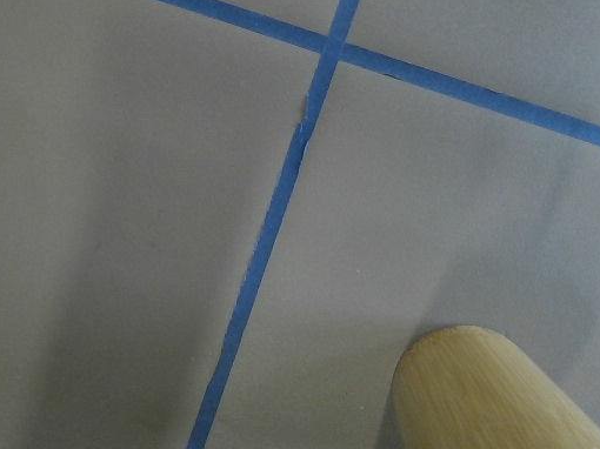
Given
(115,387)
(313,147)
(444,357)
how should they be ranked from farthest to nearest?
(115,387) → (313,147) → (444,357)

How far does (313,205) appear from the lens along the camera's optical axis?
0.31 meters

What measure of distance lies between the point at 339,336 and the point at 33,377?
185 mm

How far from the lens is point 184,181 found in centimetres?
30.7

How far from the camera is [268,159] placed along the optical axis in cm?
30.4

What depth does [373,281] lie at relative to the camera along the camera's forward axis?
0.31 m

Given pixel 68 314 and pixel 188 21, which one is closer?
pixel 188 21

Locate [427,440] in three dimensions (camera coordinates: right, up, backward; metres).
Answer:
(0.054, -0.092, -0.239)

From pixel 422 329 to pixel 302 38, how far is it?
6.97 inches

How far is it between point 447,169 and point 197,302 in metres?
0.16

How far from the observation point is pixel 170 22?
0.29 m

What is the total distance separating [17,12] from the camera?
0.969 ft

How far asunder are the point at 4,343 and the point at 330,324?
195mm

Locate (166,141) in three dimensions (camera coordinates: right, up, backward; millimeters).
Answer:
(-76, 47, -304)

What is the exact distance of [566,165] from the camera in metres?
0.30

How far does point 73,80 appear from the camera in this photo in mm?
300

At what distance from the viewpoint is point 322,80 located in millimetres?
298

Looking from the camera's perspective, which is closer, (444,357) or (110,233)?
(444,357)

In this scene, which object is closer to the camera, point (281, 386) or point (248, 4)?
point (248, 4)

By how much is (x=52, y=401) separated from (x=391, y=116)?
26.1 centimetres

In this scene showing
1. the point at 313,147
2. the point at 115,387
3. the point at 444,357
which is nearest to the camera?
the point at 444,357

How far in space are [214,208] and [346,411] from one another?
0.14m

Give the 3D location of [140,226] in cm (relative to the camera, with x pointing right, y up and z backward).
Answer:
(-9.2, -0.1, -31.1)
